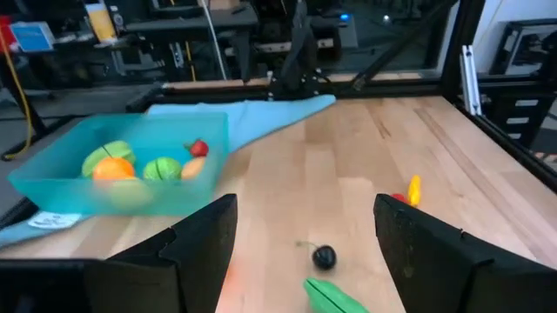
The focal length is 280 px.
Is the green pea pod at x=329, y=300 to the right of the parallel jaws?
yes
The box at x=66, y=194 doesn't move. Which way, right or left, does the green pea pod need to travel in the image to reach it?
left
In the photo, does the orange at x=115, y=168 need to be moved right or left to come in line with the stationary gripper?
right
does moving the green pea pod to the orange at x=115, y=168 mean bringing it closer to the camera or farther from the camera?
farther
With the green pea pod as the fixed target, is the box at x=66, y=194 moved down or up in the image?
down
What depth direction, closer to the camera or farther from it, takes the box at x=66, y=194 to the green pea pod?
closer
